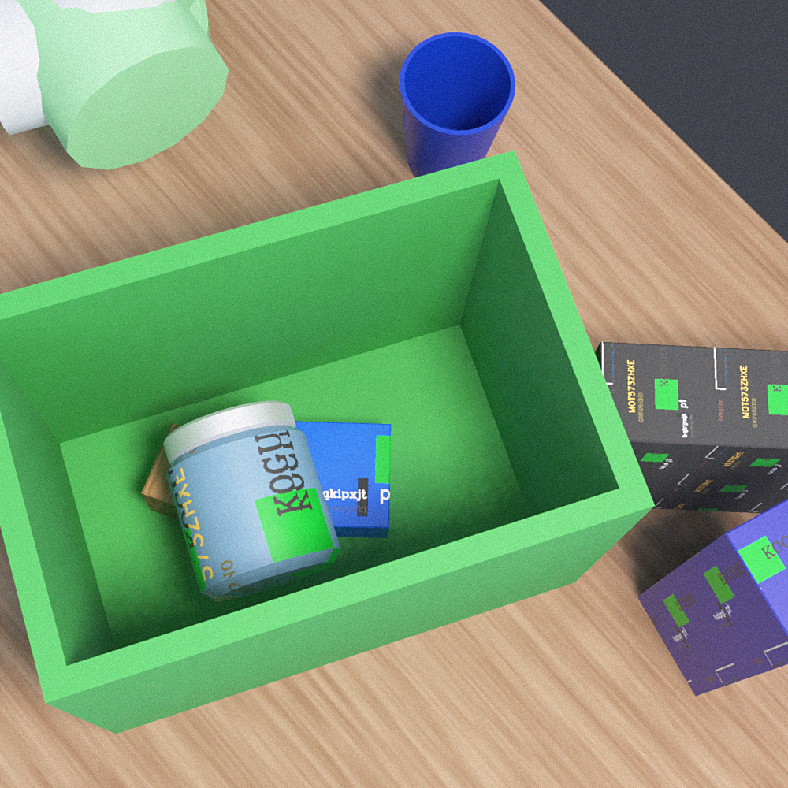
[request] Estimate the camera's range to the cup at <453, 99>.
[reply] 0.929 metres
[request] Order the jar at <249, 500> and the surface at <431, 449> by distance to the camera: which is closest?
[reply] the jar at <249, 500>
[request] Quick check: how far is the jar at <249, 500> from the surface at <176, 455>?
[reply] 0.056 metres
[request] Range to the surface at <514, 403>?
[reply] 0.826 metres
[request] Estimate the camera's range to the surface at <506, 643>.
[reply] 0.856 metres
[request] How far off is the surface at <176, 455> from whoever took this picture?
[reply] 0.768 metres
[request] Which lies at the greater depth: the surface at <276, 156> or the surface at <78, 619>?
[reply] the surface at <276, 156>
